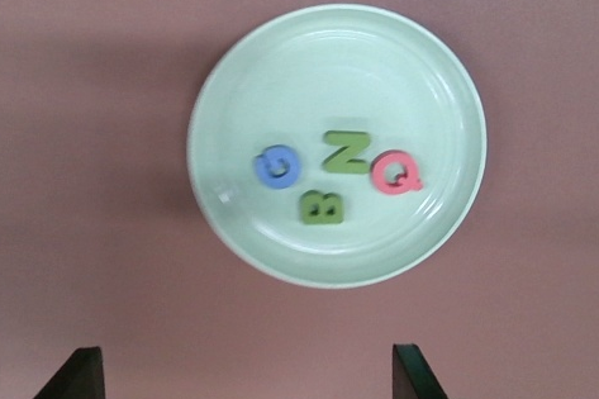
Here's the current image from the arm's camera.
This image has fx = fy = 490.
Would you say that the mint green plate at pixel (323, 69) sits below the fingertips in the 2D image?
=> No.
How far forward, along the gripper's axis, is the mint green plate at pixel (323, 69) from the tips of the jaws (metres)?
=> 0.180 metres.
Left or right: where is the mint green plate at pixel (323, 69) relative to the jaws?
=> Right.
